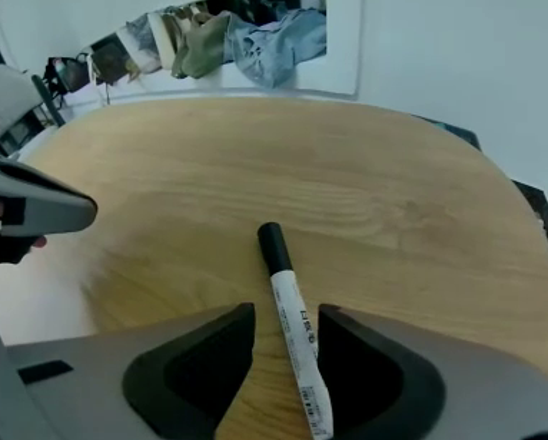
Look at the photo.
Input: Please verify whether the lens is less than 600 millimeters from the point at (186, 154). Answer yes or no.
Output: Yes.
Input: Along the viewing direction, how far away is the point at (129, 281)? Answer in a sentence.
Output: It's about 158 millimeters away.
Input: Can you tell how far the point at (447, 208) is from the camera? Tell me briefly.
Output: 150 millimeters or so.
